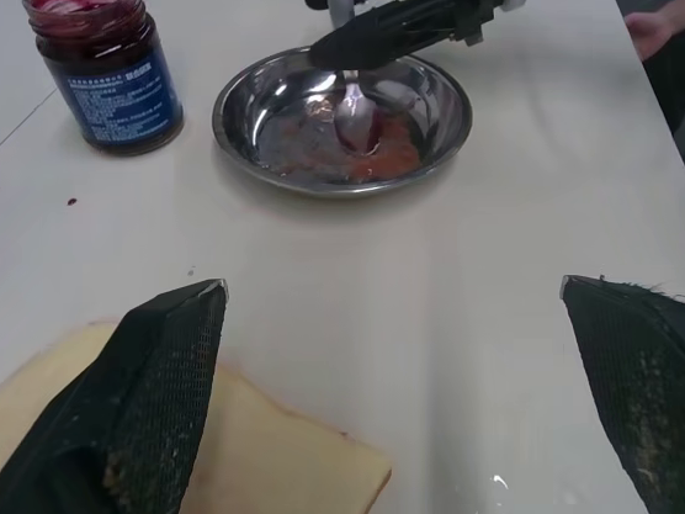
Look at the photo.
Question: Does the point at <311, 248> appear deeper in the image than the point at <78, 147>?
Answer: no

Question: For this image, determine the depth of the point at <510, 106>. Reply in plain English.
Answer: Its depth is about 30.2 cm.

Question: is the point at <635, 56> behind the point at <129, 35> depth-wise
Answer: yes

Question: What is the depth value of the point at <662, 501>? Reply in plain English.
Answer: It's 7.0 cm away.

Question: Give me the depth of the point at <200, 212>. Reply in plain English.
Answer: The camera is 24.8 cm from the point at <200, 212>.

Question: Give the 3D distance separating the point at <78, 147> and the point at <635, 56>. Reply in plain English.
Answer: They're about 38.4 cm apart.

